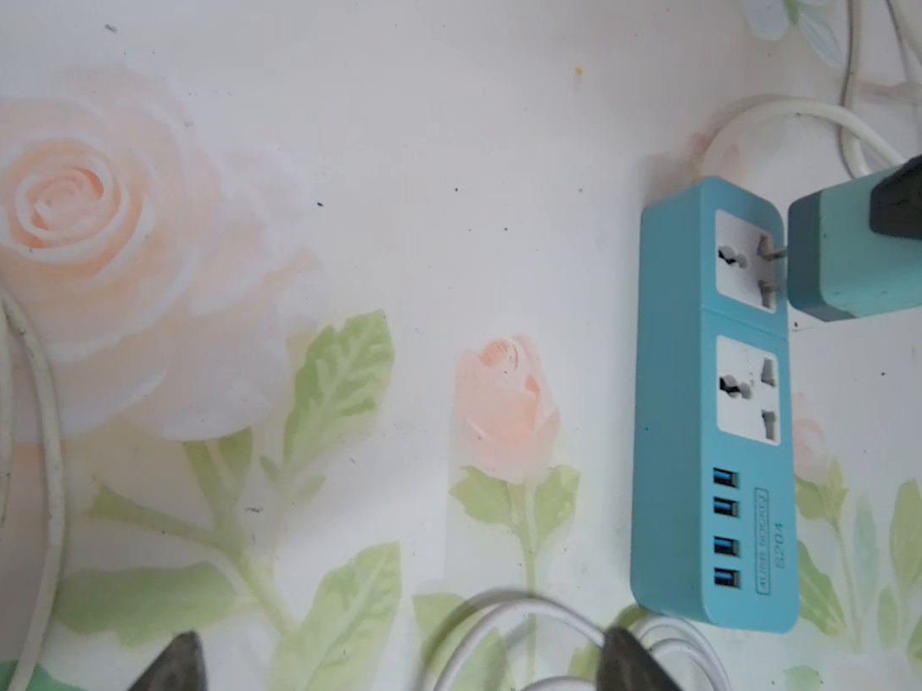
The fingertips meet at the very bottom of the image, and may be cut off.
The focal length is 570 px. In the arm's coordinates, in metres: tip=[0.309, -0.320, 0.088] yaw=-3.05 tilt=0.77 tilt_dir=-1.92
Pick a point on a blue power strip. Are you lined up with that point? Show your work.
Blue power strip: pixel (712, 503)
Where the gripper would land if lowered straight down: (303, 583)
Error right in the picture ~ 0.136 m
Error up in the picture ~ 0.020 m
Picture right, in the arm's axes = (cos(yaw), sin(yaw)) = (cos(-3.05), sin(-3.05)) = (-0.996, -0.091)
Picture up, in the arm's axes = (-sin(yaw), cos(yaw)) = (0.091, -0.996)
Move = error right * picture right + error up * picture up = 0.136 * (-0.996, -0.091) + 0.020 * (0.091, -0.996) = (-0.134, -0.032) m
Target = tip + move = (0.309, -0.320) + (-0.134, -0.032) = (0.175, -0.352) m
Length of the move = sqrt((-0.134)**2 + (-0.032)**2) = 0.138 m
Lined up (within 0.02 m)? 0.138 >= 0.02, so no
